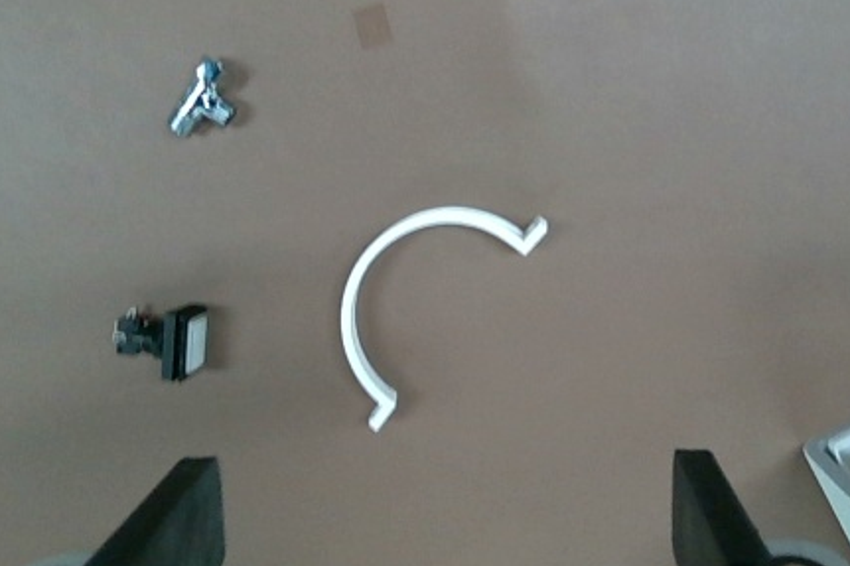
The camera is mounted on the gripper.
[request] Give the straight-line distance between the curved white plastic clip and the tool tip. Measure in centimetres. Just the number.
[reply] 39.8
